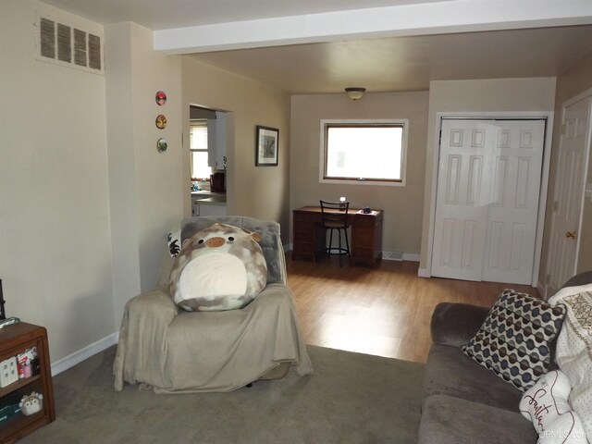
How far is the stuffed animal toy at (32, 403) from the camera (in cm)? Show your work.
Opposite edges: (31, 392), (31, 415)
Actual size ≈ 11.8 cm
Size in pixels = 415 - 392 = 23 px
Focal length ≈ 450 px
Depth = focal length * actual size / size in pixels = 450 * 11.8 / 23 = 230.9 cm
